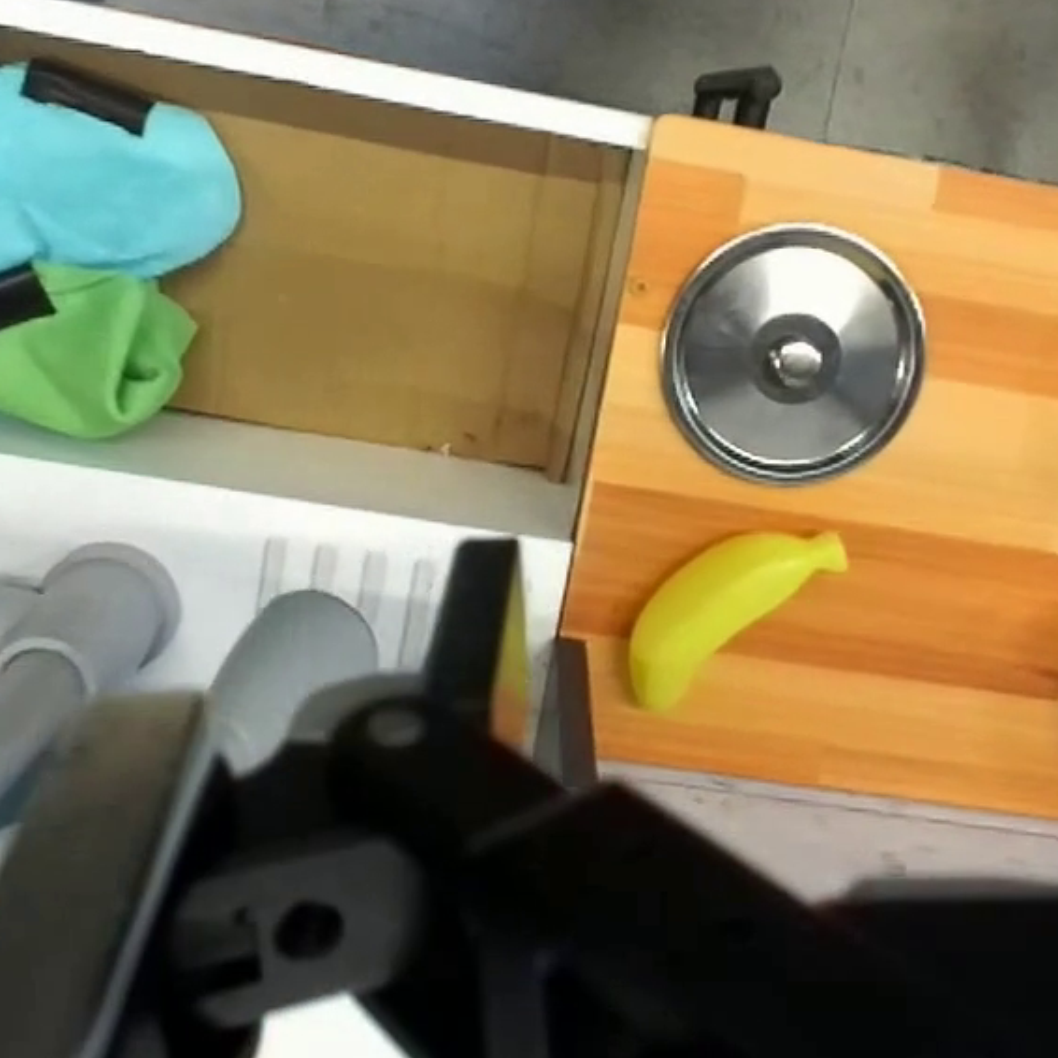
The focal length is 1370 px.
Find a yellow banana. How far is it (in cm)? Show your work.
Location: (737, 580)
Opposite edges: (632, 672), (799, 539)
Size in the image = √((799 − 632)² + (672 − 539)²) = 213 px
True size ≈ 7.9 cm
Distance = focal length × true size / size in the image = 1370 × 7.9 / 213 = 50.8 cm
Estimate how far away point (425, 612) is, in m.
0.513
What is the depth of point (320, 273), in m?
0.573
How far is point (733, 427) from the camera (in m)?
0.506
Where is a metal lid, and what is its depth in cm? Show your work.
Location: (795, 322)
Opposite edges: (662, 353), (922, 353)
Size in the image = 922 − 662 = 260 px
True size ≈ 9.6 cm
Distance = focal length × true size / size in the image = 1370 × 9.6 / 260 = 50.6 cm
